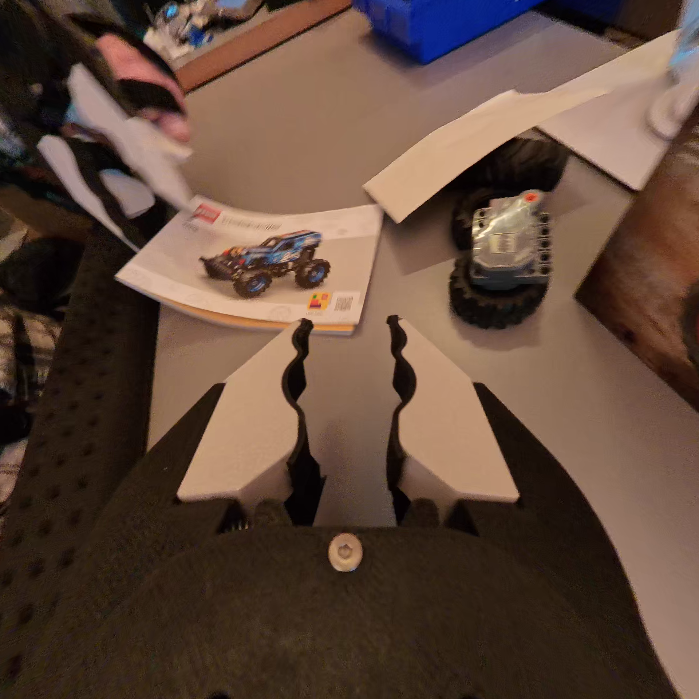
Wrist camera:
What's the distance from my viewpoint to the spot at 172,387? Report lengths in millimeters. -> approx. 237 mm
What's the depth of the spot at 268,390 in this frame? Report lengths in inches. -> approx. 3.5 in
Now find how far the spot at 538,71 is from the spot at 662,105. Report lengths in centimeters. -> approx. 12.7 cm
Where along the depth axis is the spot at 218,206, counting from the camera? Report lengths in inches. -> approx. 12.5 in
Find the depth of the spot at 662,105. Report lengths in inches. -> approx. 8.6 in
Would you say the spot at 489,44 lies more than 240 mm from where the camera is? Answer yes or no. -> yes
